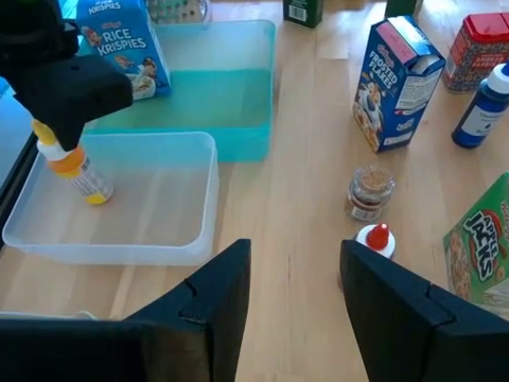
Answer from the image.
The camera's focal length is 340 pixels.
If the box drawn around the small yellow bottle located at (82, 177) is expanded until it covers the little jar located at (371, 191) too, which vertical edge of the box stays where it was, the right or left one?
1) right 2) left
Answer: 2
Shove the blue bottle located at (489, 96) away from the little jar located at (371, 191): does it go left or right in this picture?
1) left 2) right
Answer: 2
Suppose the red bottle located at (376, 239) stays put and the small yellow bottle located at (82, 177) gets nudged away from it. Seen from the camera, does the small yellow bottle located at (82, 177) slide right or left?
1) right 2) left
Answer: 2
Loading items starting from the right side of the image, is the blue bottle located at (489, 96) loaded before or after the red bottle located at (376, 239)?
1) before 2) after
Answer: 1
